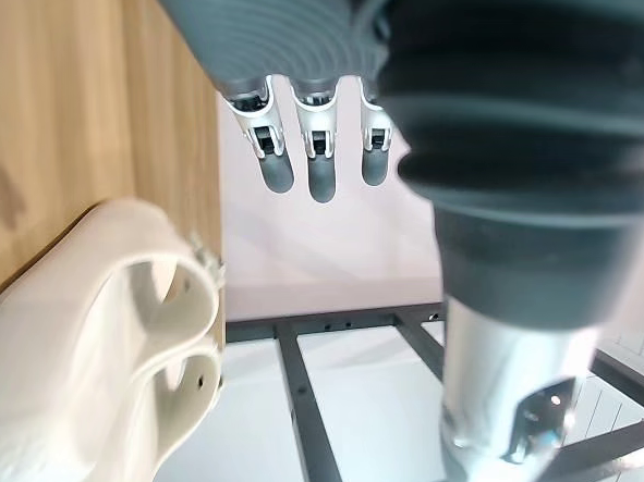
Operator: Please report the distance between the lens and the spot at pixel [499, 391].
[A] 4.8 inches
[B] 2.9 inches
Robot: [B]
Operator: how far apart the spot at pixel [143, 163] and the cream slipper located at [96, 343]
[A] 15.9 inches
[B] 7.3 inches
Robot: [B]
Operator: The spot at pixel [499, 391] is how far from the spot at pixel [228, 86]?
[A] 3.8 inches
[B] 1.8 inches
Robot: [A]
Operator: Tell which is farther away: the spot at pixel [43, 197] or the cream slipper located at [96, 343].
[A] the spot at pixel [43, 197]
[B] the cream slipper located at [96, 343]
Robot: [A]
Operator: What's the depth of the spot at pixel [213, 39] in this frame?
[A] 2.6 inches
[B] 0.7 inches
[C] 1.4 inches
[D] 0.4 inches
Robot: [A]
